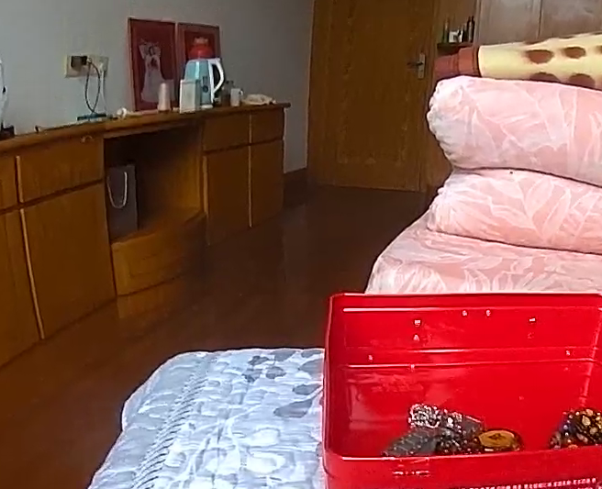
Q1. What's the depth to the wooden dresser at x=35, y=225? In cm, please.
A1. Approximately 156.5 cm

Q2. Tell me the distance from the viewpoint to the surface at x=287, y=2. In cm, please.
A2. Approximately 381.0 cm

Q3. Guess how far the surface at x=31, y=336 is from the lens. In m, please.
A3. Approximately 1.564 m

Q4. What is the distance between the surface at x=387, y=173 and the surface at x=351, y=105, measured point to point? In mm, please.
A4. Approximately 597 mm

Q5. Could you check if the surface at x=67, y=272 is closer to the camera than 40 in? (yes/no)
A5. No

